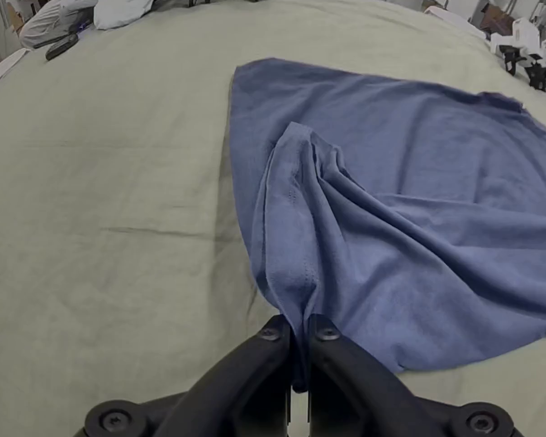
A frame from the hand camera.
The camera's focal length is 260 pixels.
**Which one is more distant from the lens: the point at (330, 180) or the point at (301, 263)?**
point at (330, 180)

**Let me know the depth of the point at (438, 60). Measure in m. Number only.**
0.358

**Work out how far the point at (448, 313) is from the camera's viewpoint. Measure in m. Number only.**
0.138

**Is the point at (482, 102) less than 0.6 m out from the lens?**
yep

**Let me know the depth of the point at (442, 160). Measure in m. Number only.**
0.220

